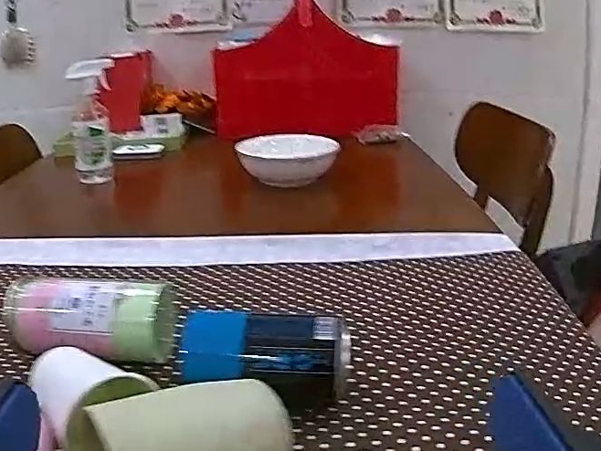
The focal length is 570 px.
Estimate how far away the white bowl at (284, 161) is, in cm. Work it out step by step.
Physical size ≈ 14.8 cm
Edge pixels: (240, 161), (333, 161)
Apparent size = 333 − 240 = 93 px
Depth = focal length × physical size ÷ apparent size = 570 × 14.8 ÷ 93 = 90.7 cm
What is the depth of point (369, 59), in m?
1.190
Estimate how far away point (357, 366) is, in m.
0.440
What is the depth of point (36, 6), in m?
1.355
